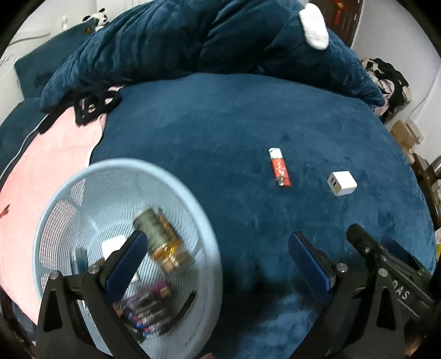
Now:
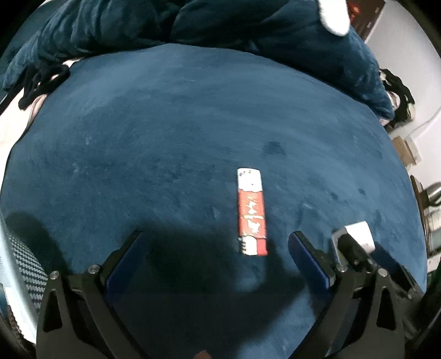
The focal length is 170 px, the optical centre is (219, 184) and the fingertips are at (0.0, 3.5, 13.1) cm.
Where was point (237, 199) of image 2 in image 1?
[271, 162]
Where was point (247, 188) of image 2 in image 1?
[275, 157]
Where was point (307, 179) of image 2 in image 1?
[308, 152]
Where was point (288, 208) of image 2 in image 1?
[298, 166]
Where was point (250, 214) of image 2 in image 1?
[279, 168]
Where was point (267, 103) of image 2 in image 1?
[279, 112]
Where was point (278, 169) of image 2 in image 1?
[290, 148]
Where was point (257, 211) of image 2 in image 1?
[281, 166]
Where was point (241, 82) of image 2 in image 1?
[260, 100]
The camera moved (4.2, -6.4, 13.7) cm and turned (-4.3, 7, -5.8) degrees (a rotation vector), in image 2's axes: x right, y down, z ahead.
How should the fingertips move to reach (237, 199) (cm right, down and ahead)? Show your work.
Same point in image 1: (271, 162)
Lens distortion: small
With the camera's turn undone = (271, 162) rotated by (4.3, -7, 5.8) degrees = (252, 154)
Disparity in y = 154 - 199 = -45 px
Pixels from centre = 154 - 184 = -30 px
Depth = (focal length * move down - pixels from centre * move ahead) / disparity = (170 * (-6.4) - (-30) * 13.7) / (-45) = (-1088 - (-411)) / (-45) = -677 / (-45) = 15.0 cm
Right of the camera = (x - centre x) * depth / focal length = (237 - 219) * 15.0 / 170 = 1.6 cm
Down from the camera = (y - centre y) * depth / focal length = (199 - 184) * 15.0 / 170 = 1.3 cm
From the fingertips = (right, down, depth) - fingertips = (1.6, 1.3, 15.0) - (0.0, 3.5, 13.1) = (1.6, -2.2, 1.9) cm
Between the fingers? no
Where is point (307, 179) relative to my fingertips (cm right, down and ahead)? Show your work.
Same point in image 1: (308, 152)
Lens distortion: too large to triangulate
Depth by eye ~ 17.5 cm
Right of the camera ~ 10.0 cm
Down from the camera ~ -0.5 cm
From the fingertips = (right, down, depth) - fingertips = (10.0, -0.5, 17.5) - (0.0, 3.5, 13.1) = (10.0, -4.0, 4.4) cm
Between the fingers? no
